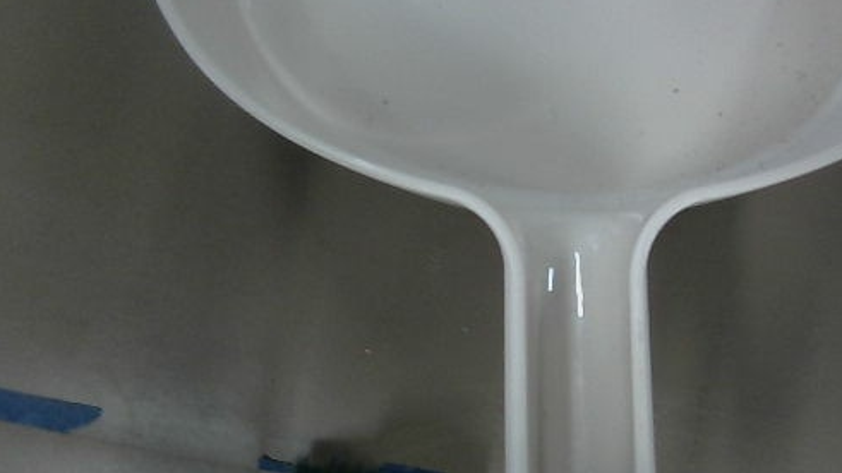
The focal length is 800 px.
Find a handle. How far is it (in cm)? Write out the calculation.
Location: (578, 427)
Opposite edges: (506, 456), (652, 450)
Span in the image = sqrt((652 - 506)**2 + (456 - 450)**2) = 146 px
Physical span ~ 2.9 cm
Depth = focal length * physical span / span in the image = 800 * 2.9 / 146 = 15.9 cm
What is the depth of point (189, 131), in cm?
25.3
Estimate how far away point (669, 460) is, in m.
0.262
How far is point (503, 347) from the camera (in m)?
0.252
